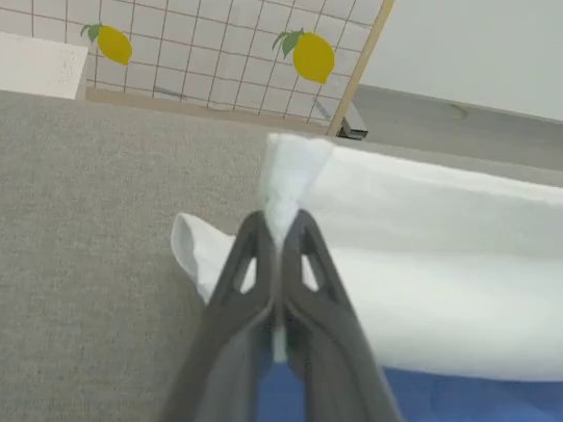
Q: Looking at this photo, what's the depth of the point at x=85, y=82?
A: Roughly 82.4 cm from the viewpoint.
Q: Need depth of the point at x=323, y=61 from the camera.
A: About 91.0 cm from the camera.
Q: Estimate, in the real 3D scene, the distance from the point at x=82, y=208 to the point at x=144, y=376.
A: Approximately 11.0 cm.
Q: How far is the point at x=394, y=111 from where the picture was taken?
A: The camera is 129.2 cm from the point at x=394, y=111.
